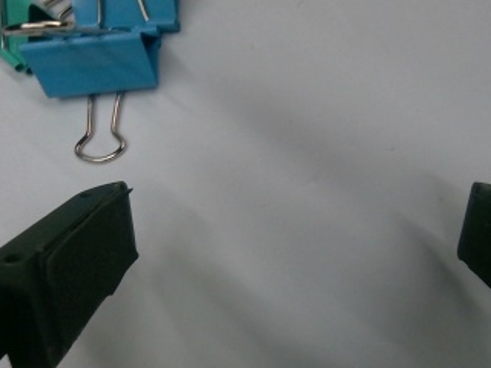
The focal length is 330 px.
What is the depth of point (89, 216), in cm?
7.0
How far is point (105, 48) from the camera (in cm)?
11.2
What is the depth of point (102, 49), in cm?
11.2
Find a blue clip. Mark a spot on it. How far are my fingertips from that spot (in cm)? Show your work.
Where the fingertips would meet: pixel (294, 203), depth ≈ 11.2 cm
Blue clip: pixel (88, 17), depth ≈ 13.1 cm
Forward = object depth − fingertip depth = 13.1 − 11.2 = 1.9 cm
Right of the fingertips ≈ -8.0 cm
Down from the fingertips ≈ -7.2 cm
Distance = √(forward² + right² + down²) = √(1.9² + (-8.0)² + (-7.2)²) = 10.9 cm
